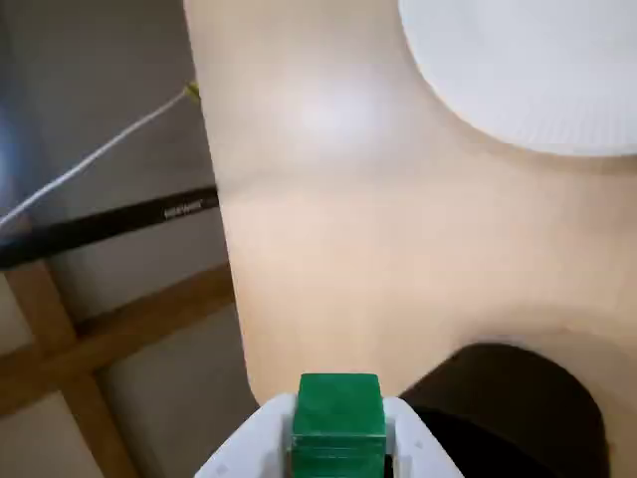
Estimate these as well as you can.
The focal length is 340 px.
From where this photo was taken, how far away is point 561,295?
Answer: 19.2 cm
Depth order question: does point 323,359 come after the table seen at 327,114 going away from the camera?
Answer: Yes
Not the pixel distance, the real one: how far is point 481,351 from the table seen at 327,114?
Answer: 19.4 cm
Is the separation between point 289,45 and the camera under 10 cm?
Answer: No
